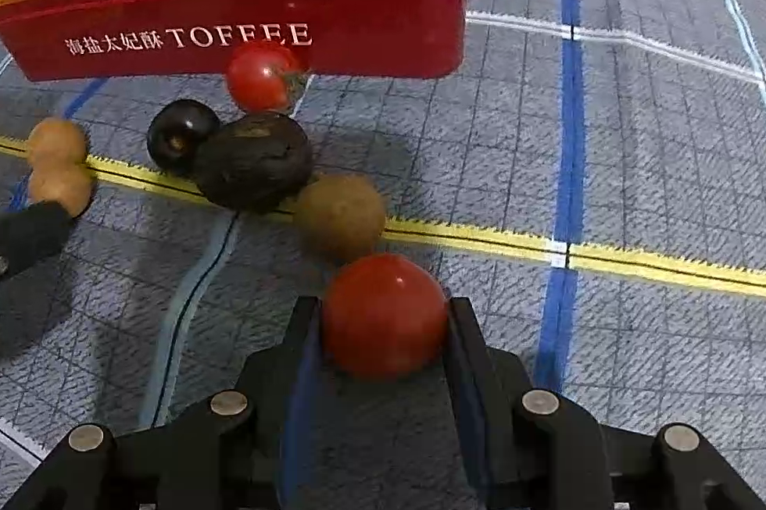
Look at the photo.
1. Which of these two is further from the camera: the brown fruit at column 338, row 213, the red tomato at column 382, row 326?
The brown fruit
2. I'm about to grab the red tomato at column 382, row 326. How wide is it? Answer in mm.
29 mm
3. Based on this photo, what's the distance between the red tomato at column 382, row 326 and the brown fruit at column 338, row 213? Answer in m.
0.036 m
